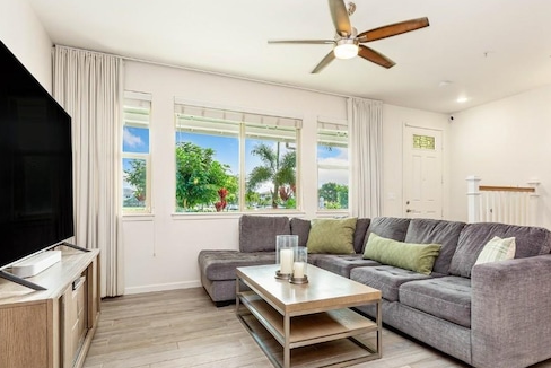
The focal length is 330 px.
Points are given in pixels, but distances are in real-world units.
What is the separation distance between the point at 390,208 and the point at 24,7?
5007mm

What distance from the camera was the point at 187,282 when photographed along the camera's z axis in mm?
4119

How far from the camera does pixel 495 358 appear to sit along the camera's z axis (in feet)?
5.57

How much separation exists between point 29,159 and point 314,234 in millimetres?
2923

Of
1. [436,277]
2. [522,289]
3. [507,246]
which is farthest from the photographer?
[436,277]

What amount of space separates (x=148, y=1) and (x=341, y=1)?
5.59 feet

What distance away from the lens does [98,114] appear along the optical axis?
380 centimetres

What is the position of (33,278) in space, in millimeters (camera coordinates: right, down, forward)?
(-1224, 487, 1762)

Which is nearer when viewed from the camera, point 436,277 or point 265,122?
point 436,277

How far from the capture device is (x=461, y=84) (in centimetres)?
451

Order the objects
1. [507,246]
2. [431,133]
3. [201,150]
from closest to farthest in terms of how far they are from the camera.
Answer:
[507,246], [201,150], [431,133]

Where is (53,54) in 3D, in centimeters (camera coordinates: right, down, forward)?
(-227, -132, 370)

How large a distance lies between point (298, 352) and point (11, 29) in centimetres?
308

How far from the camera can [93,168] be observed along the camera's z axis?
372 cm

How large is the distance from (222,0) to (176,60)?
1406 mm

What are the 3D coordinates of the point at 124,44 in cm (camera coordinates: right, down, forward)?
(-155, -144, 369)

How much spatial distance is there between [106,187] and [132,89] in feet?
3.91

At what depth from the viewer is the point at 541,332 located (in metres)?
1.83

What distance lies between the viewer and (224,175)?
4507 millimetres

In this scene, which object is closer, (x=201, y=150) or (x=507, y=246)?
(x=507, y=246)

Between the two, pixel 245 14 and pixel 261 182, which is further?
pixel 261 182

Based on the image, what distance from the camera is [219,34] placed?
3.40 metres

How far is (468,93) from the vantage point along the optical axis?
4871 millimetres
